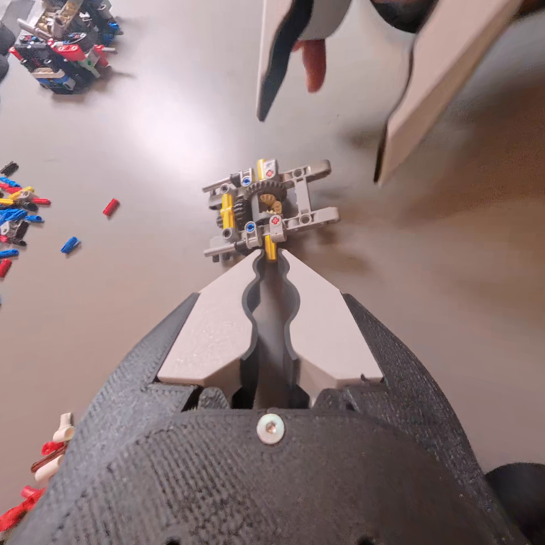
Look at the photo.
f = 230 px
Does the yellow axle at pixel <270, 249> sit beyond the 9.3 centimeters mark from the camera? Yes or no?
Yes.

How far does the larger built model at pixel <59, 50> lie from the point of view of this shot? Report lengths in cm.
21.2

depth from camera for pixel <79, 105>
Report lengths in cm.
23.1

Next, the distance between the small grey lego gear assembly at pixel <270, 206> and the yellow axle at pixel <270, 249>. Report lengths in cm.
3.2

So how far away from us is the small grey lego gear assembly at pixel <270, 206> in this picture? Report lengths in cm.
15.1

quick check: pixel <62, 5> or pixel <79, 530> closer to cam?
pixel <79, 530>

